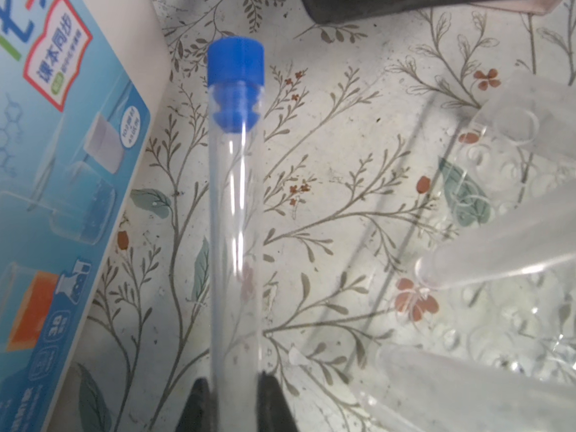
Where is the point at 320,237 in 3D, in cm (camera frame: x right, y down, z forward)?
(1.4, 0.9, 16.5)

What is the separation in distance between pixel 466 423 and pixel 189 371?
0.114 m

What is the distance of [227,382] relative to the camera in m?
0.084

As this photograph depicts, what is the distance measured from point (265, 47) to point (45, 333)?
6.84 inches

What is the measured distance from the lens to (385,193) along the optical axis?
0.557ft

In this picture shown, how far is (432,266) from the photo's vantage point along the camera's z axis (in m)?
0.160

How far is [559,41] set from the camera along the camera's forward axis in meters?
0.188

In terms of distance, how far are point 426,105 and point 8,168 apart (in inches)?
7.15

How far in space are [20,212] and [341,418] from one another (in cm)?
14.2

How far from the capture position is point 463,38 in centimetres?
19.0

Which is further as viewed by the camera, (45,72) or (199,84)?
(199,84)

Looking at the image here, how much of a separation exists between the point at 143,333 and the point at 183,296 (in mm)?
25

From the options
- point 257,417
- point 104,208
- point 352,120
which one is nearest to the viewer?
point 257,417

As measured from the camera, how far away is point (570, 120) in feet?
0.580

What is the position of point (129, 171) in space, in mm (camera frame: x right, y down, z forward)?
(-79, -21, 155)

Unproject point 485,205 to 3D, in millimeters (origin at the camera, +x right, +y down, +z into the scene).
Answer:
(86, -5, 167)

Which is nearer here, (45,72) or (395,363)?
(45,72)

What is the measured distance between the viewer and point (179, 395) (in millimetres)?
147

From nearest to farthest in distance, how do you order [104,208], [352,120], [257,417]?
[257,417]
[104,208]
[352,120]

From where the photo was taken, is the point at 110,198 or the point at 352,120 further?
the point at 352,120

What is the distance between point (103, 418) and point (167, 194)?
0.104 m

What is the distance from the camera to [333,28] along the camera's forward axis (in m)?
0.194

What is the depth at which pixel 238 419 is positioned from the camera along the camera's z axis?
3.29 inches
